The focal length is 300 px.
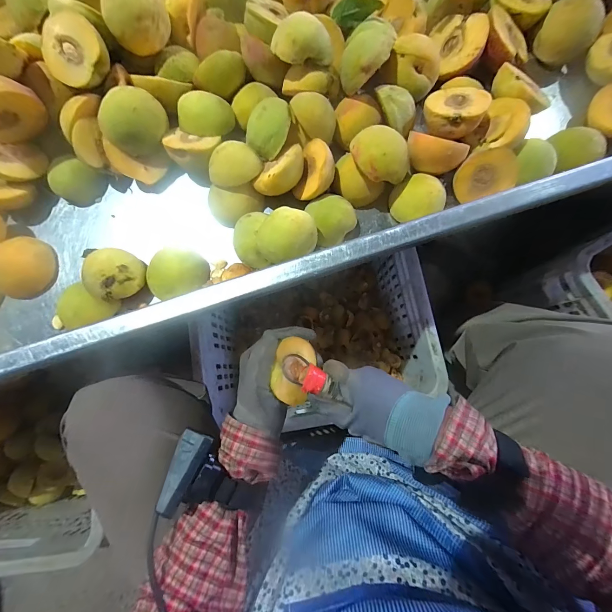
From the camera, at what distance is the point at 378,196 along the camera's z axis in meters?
0.34

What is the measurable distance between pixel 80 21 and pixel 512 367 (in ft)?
1.79

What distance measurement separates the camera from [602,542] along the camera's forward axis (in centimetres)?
21.3

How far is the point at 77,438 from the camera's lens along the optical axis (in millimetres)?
298

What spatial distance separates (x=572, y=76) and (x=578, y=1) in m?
0.07

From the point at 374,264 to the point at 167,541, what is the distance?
0.52 meters

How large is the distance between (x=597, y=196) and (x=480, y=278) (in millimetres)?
288

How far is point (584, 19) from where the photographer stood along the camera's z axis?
0.33 m

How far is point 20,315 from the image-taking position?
0.33m

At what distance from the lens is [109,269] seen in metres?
0.29

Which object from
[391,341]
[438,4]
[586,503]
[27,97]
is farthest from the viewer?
[391,341]

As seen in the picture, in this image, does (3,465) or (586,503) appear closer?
(586,503)

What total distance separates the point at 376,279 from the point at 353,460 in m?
0.34

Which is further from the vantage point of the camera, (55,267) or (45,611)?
(45,611)

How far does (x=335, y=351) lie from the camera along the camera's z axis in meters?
0.59

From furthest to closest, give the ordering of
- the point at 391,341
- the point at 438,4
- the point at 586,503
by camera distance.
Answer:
the point at 391,341, the point at 438,4, the point at 586,503

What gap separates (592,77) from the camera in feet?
1.14

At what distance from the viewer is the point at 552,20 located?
1.124 ft

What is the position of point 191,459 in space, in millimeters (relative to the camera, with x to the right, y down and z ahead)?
(-106, 142, 279)

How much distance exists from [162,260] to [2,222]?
0.18 meters

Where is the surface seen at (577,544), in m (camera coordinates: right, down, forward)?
(0.196, 0.172, 0.218)

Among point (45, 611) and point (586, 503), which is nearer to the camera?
point (586, 503)

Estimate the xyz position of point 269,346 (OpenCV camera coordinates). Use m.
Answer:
(-0.035, 0.039, 0.290)
